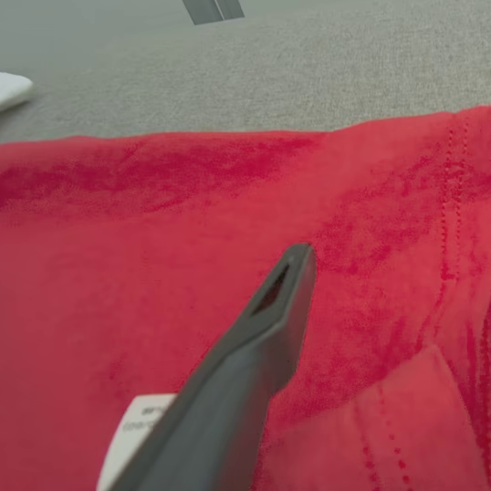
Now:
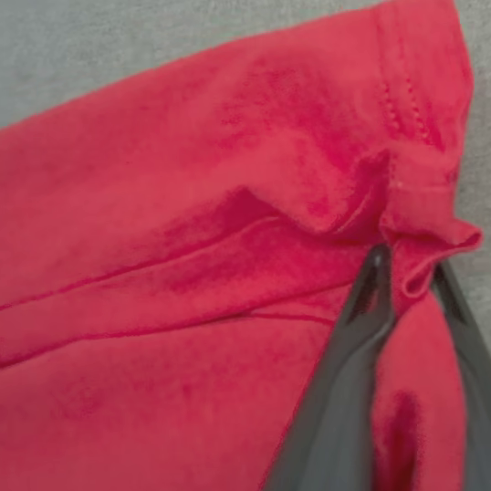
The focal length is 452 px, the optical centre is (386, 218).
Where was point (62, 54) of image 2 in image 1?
[189, 126]
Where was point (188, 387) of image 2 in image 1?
hidden
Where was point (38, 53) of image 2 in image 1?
[169, 123]
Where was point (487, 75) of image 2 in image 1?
out of view
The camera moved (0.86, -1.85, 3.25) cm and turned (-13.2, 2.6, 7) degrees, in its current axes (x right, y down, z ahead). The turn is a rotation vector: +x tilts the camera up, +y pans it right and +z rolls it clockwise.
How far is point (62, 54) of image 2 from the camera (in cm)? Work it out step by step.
Match in image 1: (189, 126)
Lens distortion: too large to triangulate
Depth by eye: about 16.4 cm
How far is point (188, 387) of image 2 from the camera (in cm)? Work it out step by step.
Match in image 1: hidden, so can't triangulate
Depth by eye: about 9.5 cm
